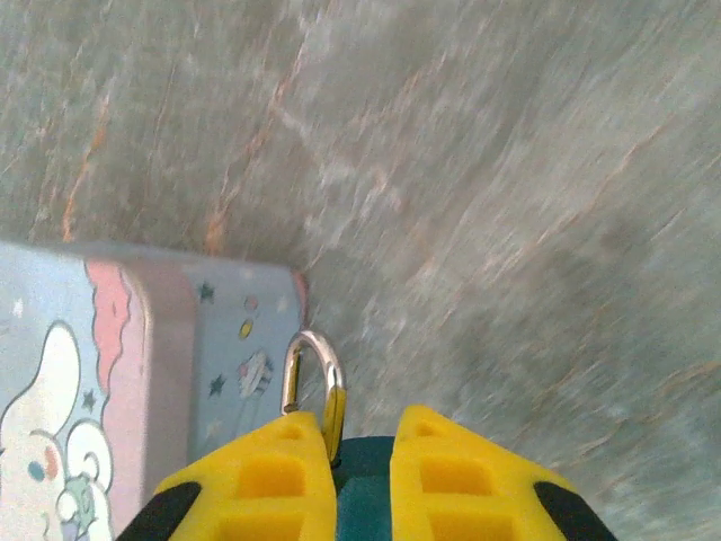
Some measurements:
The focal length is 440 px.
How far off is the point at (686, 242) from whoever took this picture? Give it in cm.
12.1 centimetres
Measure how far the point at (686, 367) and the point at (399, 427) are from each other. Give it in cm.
9.2 centimetres
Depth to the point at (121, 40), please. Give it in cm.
22.5 centimetres
